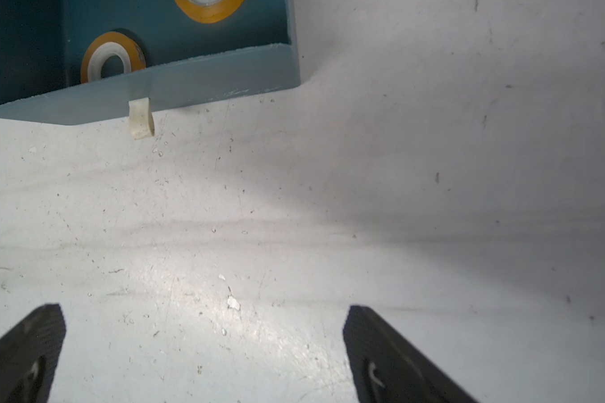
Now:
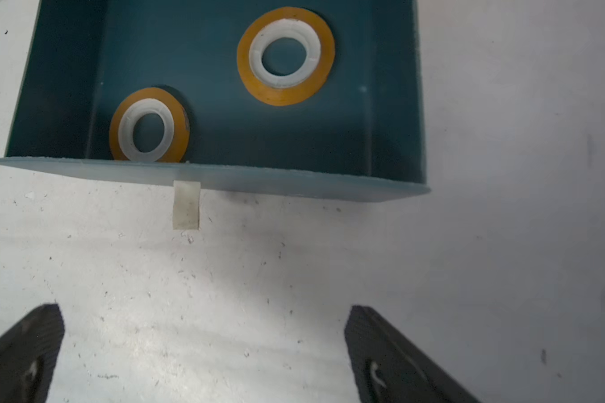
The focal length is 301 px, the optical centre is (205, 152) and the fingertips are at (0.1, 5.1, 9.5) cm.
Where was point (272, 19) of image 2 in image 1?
out of view
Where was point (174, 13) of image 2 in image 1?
out of view
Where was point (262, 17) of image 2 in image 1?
out of view
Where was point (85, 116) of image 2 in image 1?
[60, 72]
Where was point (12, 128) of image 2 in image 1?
out of view
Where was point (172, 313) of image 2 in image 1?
[155, 214]
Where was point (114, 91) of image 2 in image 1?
[79, 45]
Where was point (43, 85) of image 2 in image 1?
[14, 47]
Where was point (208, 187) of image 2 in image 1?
[166, 106]
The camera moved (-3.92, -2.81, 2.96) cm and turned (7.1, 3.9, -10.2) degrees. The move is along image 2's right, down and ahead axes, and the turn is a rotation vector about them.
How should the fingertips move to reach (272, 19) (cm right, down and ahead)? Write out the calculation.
Same point in image 1: out of view, so can't triangulate
Depth: about 18.0 cm
Right of the camera: about 4.0 cm
Down from the camera: about -7.4 cm
From the fingertips = (right, down, depth) - fingertips = (4.0, -7.4, 18.0) - (0.1, 5.1, 9.5) = (3.9, -12.5, 8.5) cm
Between the fingers? no
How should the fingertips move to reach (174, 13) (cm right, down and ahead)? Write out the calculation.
Same point in image 1: out of view, so can't triangulate
Depth: about 21.0 cm
Right of the camera: about -2.2 cm
Down from the camera: about -9.0 cm
From the fingertips = (right, down, depth) - fingertips = (-2.2, -9.0, 21.0) - (0.1, 5.1, 9.5) = (-2.3, -14.1, 11.5) cm
Between the fingers? no
